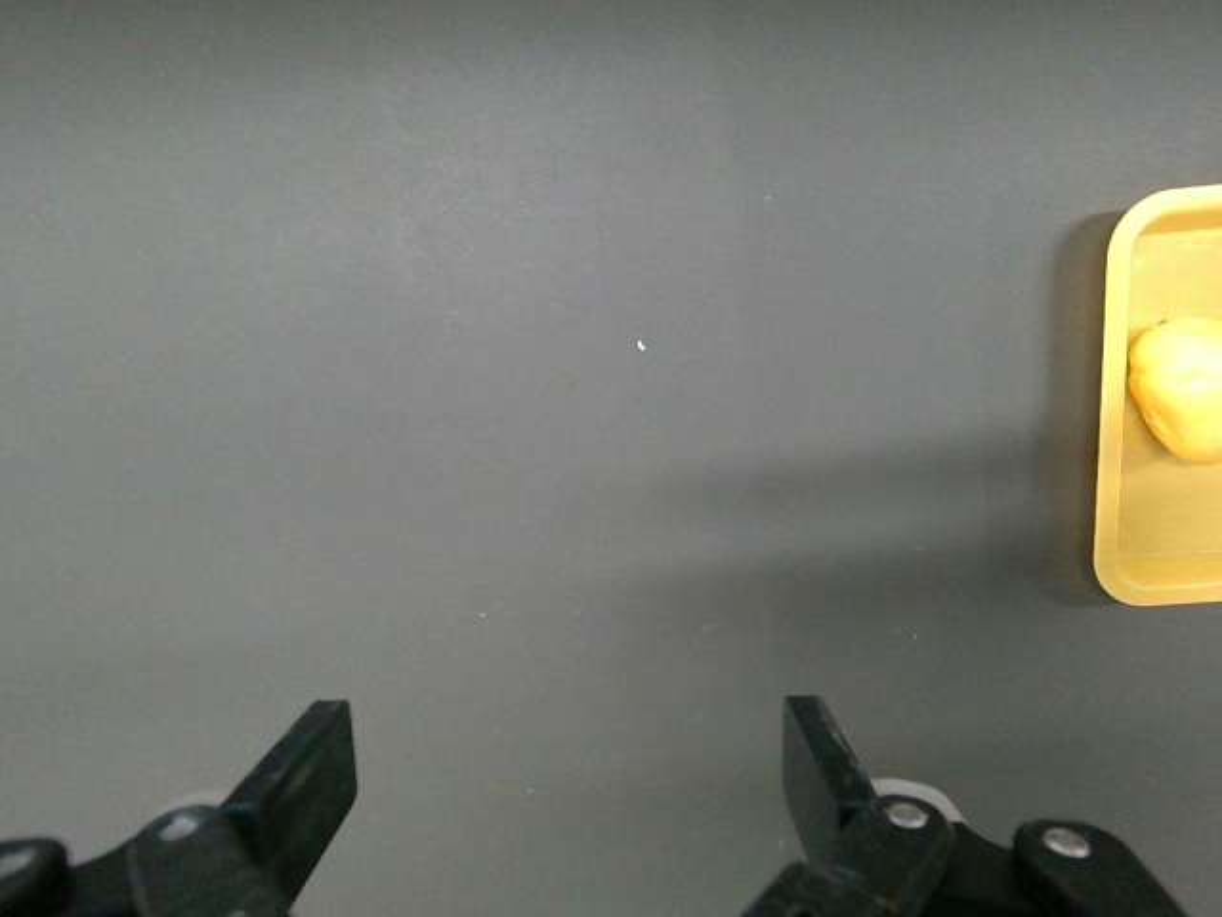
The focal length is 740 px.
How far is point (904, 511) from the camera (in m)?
0.500
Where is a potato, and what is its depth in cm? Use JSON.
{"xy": [1182, 388], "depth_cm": 43.0}
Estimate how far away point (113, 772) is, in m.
0.554
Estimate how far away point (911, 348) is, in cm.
47.8
